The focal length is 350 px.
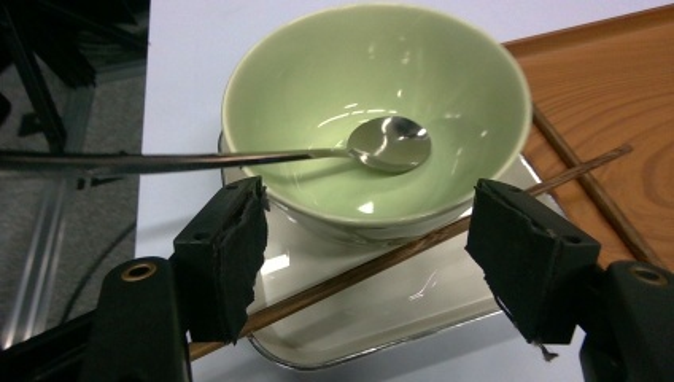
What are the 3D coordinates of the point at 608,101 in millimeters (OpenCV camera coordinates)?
(166, -55, 209)

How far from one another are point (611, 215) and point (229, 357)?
192 millimetres

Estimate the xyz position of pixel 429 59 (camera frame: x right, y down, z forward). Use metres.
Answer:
(0.047, -0.067, 0.175)

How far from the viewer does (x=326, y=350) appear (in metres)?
0.145

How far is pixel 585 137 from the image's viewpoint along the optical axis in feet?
0.643

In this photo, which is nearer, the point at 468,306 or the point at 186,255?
the point at 186,255

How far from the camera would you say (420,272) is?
0.164 metres

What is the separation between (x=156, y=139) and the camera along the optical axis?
222 mm

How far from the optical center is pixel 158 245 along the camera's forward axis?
0.181m

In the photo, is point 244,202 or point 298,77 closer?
point 244,202

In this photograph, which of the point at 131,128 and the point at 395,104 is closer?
the point at 395,104

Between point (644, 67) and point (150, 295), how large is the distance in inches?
11.78

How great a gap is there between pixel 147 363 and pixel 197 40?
28.0cm

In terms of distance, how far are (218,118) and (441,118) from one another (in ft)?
0.463

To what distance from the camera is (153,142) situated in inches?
8.67

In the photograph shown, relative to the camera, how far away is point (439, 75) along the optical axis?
176mm

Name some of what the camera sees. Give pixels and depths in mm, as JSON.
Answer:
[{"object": "wooden tray", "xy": [620, 102], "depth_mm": 208}, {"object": "small metal tray", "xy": [382, 327], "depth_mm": 152}, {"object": "pale green bowl", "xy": [374, 88], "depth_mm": 193}, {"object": "wooden chopstick", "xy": [374, 266], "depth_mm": 155}, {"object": "metal spoon", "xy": [390, 144], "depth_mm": 176}]

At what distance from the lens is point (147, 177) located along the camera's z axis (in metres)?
0.205
